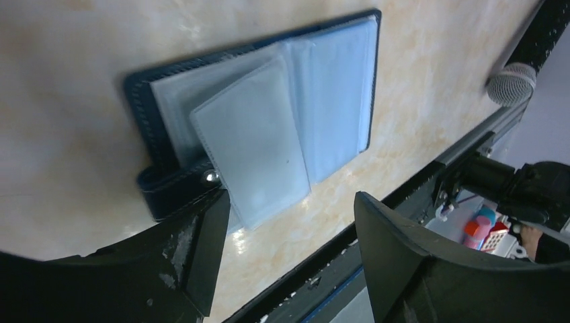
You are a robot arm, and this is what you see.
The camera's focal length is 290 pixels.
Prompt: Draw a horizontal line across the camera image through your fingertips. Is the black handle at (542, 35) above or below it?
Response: above

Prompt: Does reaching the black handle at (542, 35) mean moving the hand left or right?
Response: right

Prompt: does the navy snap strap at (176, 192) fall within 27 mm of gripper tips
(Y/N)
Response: N

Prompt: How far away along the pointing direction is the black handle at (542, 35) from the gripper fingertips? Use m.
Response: approx. 0.282 m

